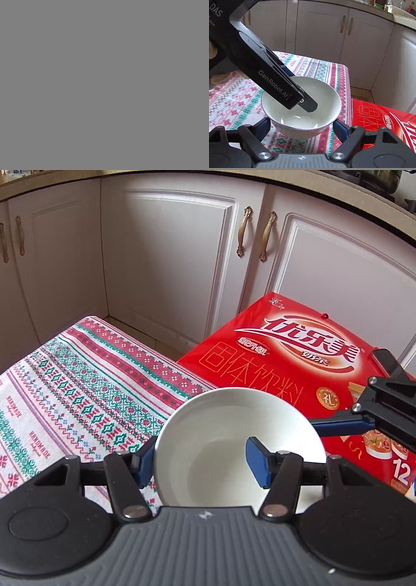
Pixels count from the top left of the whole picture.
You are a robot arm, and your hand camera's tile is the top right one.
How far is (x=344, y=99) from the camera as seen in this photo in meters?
0.304

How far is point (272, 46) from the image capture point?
104.1 centimetres

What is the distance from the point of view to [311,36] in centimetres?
95.6

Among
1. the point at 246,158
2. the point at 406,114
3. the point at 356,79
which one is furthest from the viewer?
the point at 356,79

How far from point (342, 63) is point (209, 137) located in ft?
3.489

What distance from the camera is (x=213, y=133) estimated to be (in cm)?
6.3

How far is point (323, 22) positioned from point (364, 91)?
729 millimetres

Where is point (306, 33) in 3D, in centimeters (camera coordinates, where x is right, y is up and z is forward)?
(-3.9, 40.1, 94.6)

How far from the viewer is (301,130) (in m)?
0.112

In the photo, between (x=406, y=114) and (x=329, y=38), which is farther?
(x=329, y=38)

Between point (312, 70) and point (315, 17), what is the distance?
0.649 m

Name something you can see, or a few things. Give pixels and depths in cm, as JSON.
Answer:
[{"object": "cloth-covered table", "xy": [323, 69], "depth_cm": 41.8}]

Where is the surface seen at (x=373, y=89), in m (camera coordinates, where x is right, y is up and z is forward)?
(0.579, -0.046, 1.099)

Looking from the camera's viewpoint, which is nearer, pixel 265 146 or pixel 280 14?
pixel 265 146

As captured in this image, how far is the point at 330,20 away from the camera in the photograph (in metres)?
0.858

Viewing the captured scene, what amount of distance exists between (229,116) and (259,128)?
16.2cm

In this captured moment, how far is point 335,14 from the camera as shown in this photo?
32.50 inches

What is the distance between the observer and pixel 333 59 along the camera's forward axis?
1040mm
